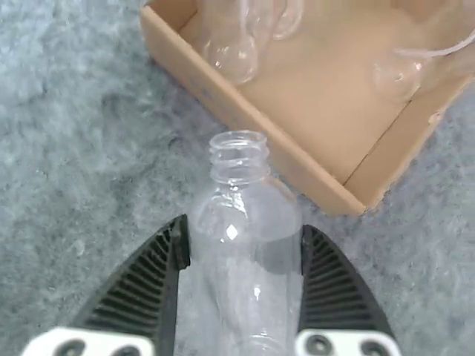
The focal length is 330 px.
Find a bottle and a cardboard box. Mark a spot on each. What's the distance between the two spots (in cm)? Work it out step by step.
Bottle: at (245, 224), depth ≈ 12.7 cm
Cardboard box: at (342, 141), depth ≈ 23.2 cm
Offset in the image plane ≈ 8.0 cm
Depth offset = 23.2 − 12.7 = 10.5 cm
Distance = √(offset in the image plane² + depth offset²) = √(8.0² + 10.5²) = 13.2 cm
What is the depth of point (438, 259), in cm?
23.7
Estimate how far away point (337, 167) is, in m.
0.229
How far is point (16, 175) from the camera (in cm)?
20.5
